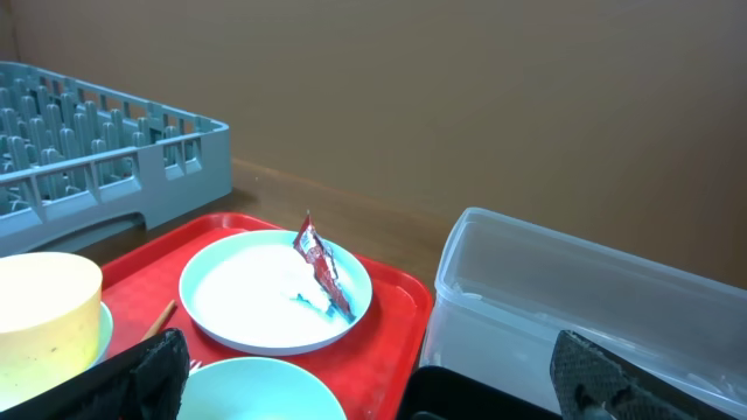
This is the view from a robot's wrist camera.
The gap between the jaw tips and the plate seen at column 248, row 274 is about 335 mm.
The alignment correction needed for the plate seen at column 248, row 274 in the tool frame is 131 mm to the left and 159 mm down.
